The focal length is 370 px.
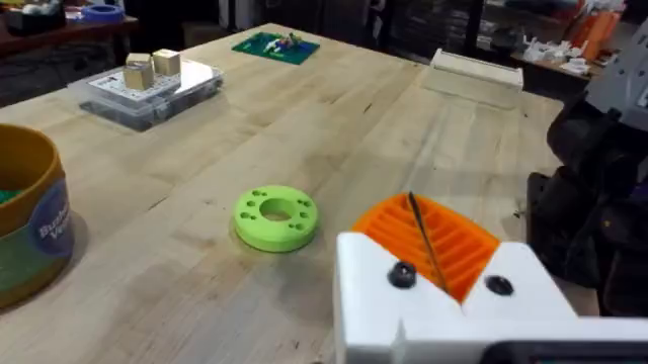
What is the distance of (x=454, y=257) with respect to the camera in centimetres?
10.7

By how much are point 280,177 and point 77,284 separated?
0.234 meters

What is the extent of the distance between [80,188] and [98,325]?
17.6cm

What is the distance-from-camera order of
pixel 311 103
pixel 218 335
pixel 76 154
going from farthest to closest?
pixel 311 103
pixel 76 154
pixel 218 335

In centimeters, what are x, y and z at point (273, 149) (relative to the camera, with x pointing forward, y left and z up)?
(50.3, 6.4, 5.0)

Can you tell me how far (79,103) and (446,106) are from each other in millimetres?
595

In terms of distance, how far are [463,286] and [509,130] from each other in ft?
2.046

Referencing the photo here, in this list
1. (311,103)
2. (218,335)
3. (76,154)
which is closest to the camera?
(218,335)

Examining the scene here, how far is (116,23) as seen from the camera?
1.234 meters

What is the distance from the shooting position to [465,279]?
0.098 metres

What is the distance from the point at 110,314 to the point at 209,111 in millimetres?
341

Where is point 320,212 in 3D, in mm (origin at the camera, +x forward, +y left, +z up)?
(417, 1, -31)

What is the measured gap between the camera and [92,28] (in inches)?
45.61

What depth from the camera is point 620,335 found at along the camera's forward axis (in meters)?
0.071

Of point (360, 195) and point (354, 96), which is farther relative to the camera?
point (354, 96)

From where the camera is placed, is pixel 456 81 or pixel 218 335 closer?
pixel 218 335

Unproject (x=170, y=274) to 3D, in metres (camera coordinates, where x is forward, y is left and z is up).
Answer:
(0.328, 0.134, -0.079)

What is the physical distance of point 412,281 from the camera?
8.6 cm

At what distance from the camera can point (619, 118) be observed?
0.312m

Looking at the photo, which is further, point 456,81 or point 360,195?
point 456,81

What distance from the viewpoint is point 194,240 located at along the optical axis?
363 mm

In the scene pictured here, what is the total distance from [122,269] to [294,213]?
166mm

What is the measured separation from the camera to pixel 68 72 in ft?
7.605
